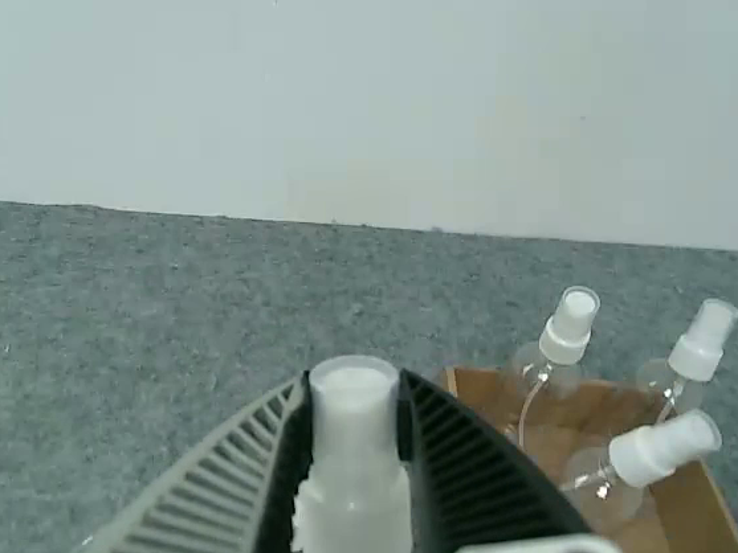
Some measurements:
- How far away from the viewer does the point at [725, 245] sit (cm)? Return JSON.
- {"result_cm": 66.9}
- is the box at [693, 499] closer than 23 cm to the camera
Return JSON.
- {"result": false}
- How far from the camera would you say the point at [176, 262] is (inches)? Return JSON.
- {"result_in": 18.7}
